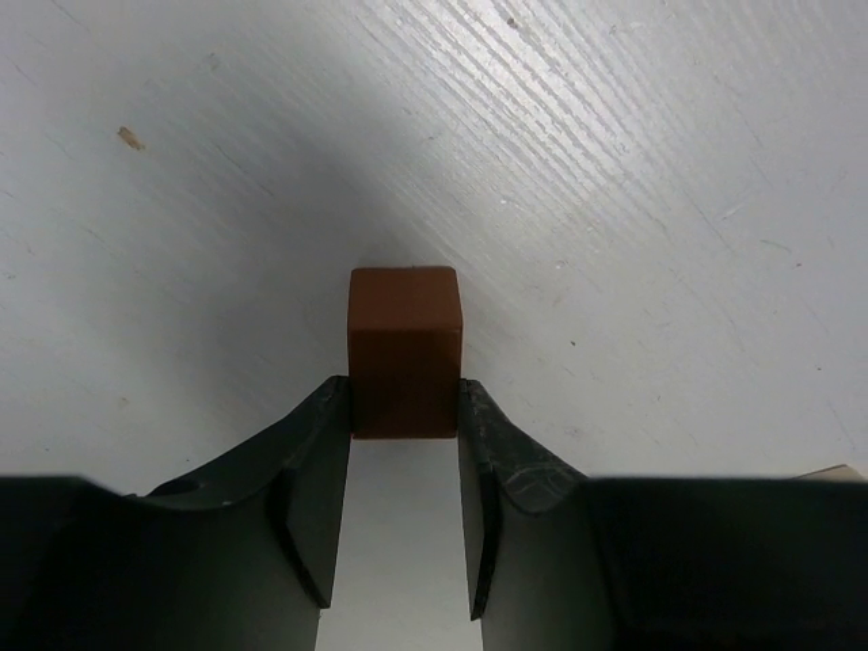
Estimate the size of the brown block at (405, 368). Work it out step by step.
Physical span ≈ 4.8 cm
Opposite edges: (403, 269), (407, 437)
Span in the image = √((407 - 403)² + (437 - 269)²) = 168 px
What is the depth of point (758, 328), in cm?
16.8
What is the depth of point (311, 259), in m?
0.15
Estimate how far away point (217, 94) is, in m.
0.13
